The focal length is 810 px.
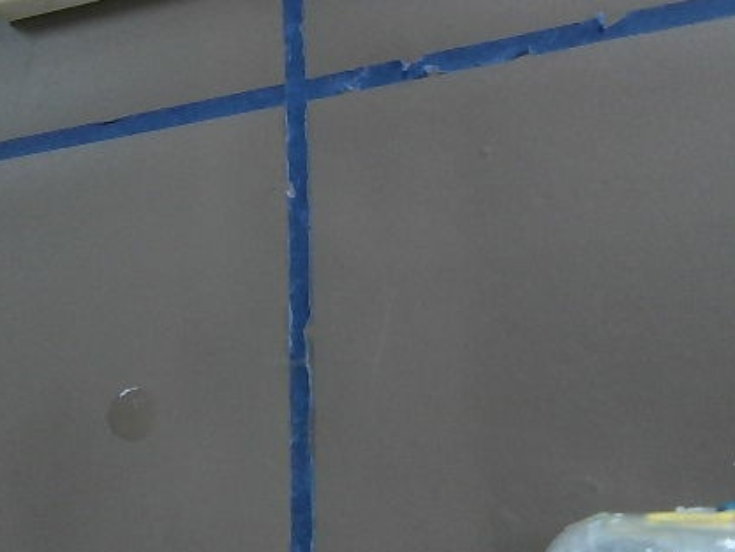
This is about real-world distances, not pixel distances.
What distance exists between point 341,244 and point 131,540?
5.77 inches

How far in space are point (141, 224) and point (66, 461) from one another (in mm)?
106

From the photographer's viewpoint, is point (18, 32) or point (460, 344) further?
point (18, 32)

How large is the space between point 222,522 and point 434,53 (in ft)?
0.673

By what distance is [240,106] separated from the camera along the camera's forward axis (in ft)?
1.175

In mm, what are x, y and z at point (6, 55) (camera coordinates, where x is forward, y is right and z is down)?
(414, -184, -112)

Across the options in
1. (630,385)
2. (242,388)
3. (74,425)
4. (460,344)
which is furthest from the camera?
(74,425)

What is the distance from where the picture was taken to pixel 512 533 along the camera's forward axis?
28.7 centimetres

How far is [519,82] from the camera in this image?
0.314 meters

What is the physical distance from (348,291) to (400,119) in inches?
2.90

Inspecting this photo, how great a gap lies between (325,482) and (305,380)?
3.9 centimetres

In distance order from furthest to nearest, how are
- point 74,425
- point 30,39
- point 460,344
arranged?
point 30,39
point 74,425
point 460,344

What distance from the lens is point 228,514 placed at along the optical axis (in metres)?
0.326

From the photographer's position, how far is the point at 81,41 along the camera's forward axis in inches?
15.66

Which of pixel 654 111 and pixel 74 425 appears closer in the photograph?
pixel 654 111

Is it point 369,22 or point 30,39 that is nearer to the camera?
point 369,22

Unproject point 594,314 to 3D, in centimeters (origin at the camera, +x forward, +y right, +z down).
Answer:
(29.0, 8.1, 1.4)

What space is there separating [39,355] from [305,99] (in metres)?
0.166

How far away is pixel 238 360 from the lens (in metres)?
0.336

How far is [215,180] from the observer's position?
0.356 metres

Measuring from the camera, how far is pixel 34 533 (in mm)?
356

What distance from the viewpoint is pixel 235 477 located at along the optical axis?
0.328m

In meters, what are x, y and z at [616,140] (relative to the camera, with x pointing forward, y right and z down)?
(0.297, 0.092, -0.050)
